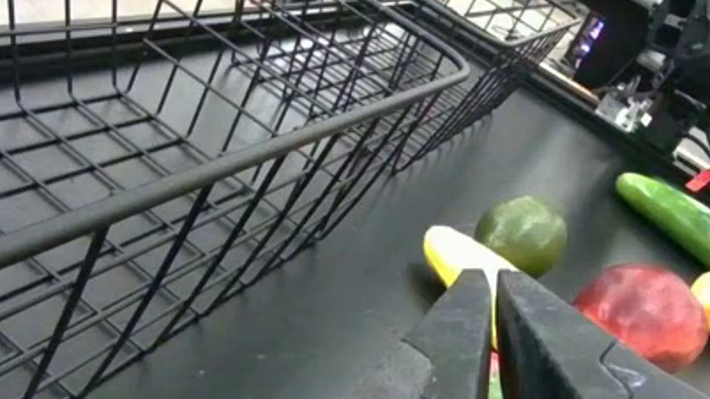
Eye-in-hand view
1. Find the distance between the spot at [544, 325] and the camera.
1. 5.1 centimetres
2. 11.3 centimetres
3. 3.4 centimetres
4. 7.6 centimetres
4
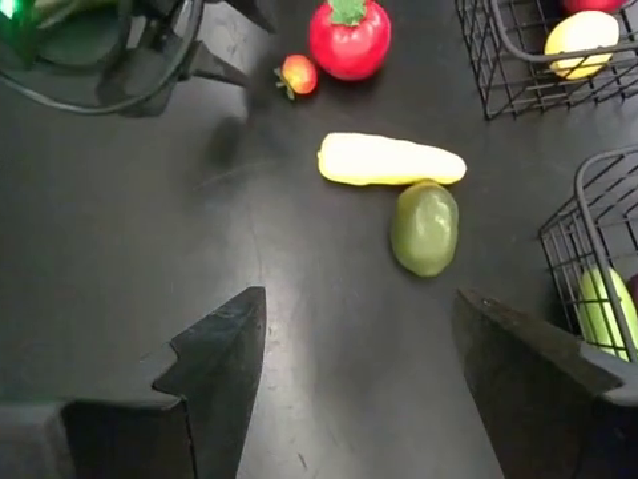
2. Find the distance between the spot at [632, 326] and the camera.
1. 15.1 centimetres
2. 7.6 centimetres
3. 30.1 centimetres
3
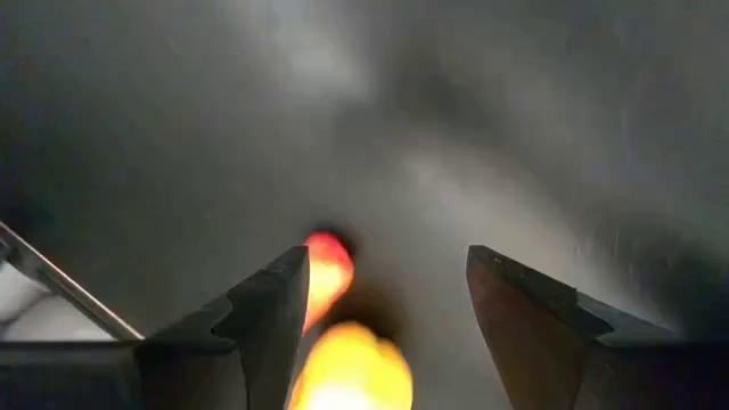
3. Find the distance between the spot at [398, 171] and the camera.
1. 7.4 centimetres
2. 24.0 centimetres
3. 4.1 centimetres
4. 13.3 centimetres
2
